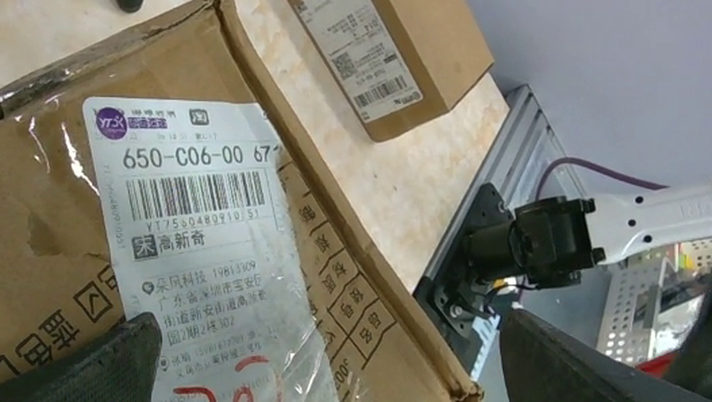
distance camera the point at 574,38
About 79.4cm
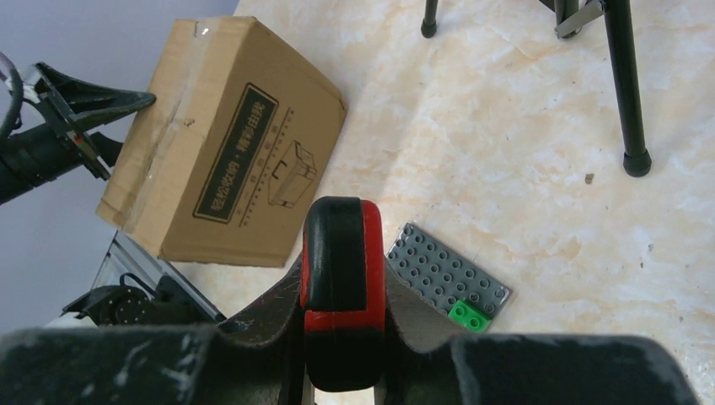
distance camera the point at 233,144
About 37.2cm
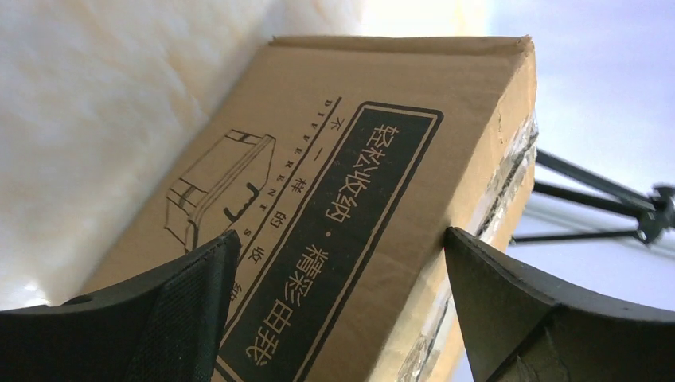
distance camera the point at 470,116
About 14.8cm
